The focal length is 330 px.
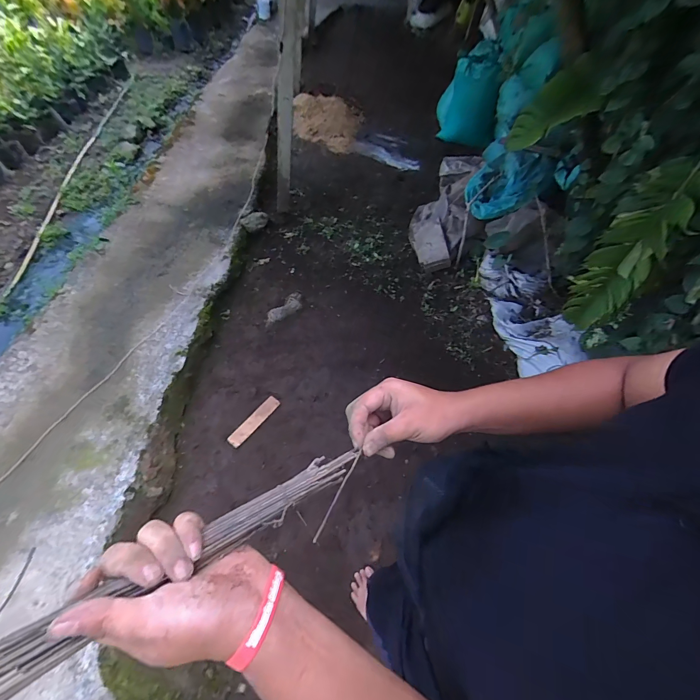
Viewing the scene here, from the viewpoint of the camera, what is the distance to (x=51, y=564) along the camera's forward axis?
1135mm

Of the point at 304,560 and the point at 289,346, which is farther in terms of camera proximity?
the point at 289,346

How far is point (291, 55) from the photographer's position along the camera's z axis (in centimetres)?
175.9

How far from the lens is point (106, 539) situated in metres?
1.176

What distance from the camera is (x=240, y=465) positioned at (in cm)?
146.7

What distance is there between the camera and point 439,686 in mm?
360

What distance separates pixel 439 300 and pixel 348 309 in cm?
54.8

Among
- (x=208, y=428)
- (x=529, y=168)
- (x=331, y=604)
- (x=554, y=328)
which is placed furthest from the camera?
(x=529, y=168)

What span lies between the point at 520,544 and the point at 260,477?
1235 millimetres

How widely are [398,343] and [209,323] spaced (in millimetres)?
1035

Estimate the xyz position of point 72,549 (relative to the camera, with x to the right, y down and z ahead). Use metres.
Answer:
(-0.965, 0.693, 1.154)

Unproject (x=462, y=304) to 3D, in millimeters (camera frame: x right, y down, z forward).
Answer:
(658, -265, 1935)

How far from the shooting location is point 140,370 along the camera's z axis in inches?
62.24

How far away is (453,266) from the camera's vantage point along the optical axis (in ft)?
6.896

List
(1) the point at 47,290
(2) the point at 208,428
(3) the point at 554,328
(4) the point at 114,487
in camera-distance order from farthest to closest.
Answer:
(1) the point at 47,290 > (3) the point at 554,328 > (2) the point at 208,428 > (4) the point at 114,487

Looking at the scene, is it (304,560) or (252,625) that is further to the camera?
(304,560)

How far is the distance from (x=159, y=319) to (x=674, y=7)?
2069 millimetres

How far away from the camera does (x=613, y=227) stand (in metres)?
0.922

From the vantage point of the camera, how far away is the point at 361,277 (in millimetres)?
2101

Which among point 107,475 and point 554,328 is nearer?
point 107,475

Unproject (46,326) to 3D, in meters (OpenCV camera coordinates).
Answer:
(-1.582, -0.122, 1.727)

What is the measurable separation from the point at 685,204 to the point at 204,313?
1.903 metres

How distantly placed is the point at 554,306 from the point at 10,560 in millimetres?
2563
